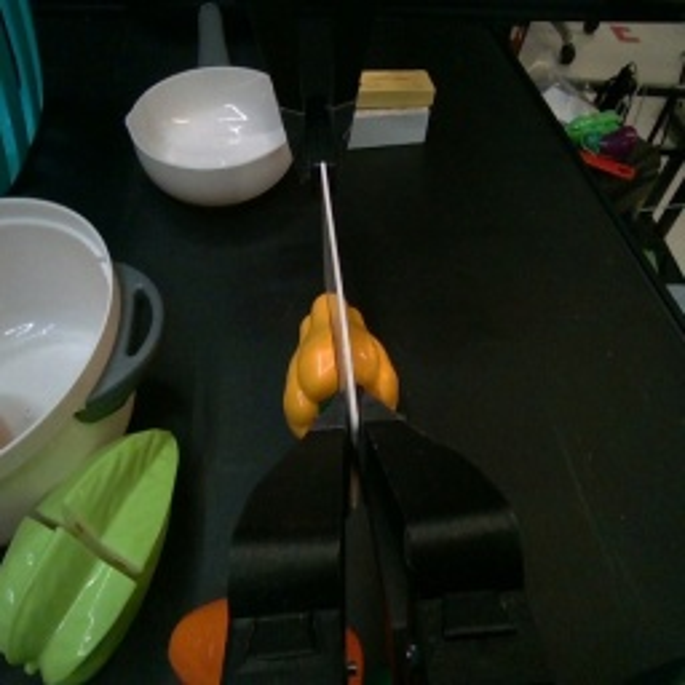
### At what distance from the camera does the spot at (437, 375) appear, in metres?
0.246

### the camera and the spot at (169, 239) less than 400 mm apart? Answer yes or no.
Yes

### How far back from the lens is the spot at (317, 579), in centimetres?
7.1

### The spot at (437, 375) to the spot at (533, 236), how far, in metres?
0.135

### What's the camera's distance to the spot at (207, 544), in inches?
7.5

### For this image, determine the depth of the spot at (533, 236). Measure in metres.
0.315

